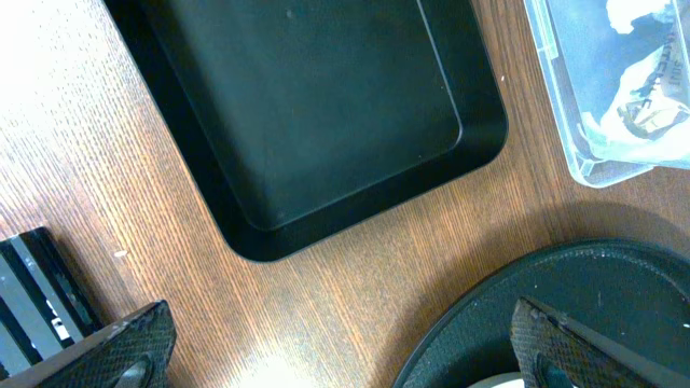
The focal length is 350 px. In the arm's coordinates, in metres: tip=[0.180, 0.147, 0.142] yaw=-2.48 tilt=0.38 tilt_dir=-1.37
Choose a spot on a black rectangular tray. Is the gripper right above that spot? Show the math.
Black rectangular tray: pixel (327, 97)
Going straight down, the gripper lands at: (308, 219)
Error right in the picture ≈ 0.013 m
Error up in the picture ≈ 0.082 m
Picture right, in the arm's axes = (cos(yaw), sin(yaw)) = (cos(-2.48), sin(-2.48)) = (-0.789, -0.614)
Picture up, in the arm's axes = (-sin(yaw), cos(yaw)) = (0.614, -0.789)
Move = error right × picture right + error up × picture up = 0.013 × (-0.789, -0.614) + 0.082 × (0.614, -0.789) = (0.040, -0.073) m
Target = tip + move = (0.180, 0.147) + (0.040, -0.073) = (0.220, 0.074) m
Distance to move = √(0.040² + (-0.073)²) = 0.083 m
Lined up (within 0.02 m)? 0.083 ≥ 0.02, so no
